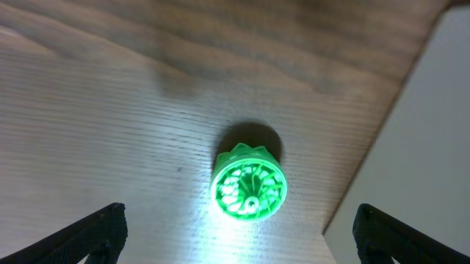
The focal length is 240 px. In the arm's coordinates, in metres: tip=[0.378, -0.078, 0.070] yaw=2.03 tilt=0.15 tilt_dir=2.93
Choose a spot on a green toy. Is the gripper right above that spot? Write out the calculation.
Green toy: at (248, 185)
Where the gripper would land: (226, 153)
Gap right in the picture ≈ 0.013 m
Gap up in the picture ≈ -0.017 m
Picture right, in the arm's axes = (cos(yaw), sin(yaw)) = (cos(2.03), sin(2.03)) = (-0.443, 0.896)
Picture up, in the arm's axes = (-sin(yaw), cos(yaw)) = (-0.896, -0.443)
Move = gap right × picture right + gap up × picture up = 0.013 × (-0.443, 0.896) + (-0.017) × (-0.896, -0.443) = (0.009, 0.019) m
Goal = tip + move = (0.378, -0.078) + (0.009, 0.019) = (0.387, -0.059) m
Length of the move = √(0.009² + 0.019²) = 0.021 m
Lined up (within 0.02 m)? 0.021 ≥ 0.02, so no
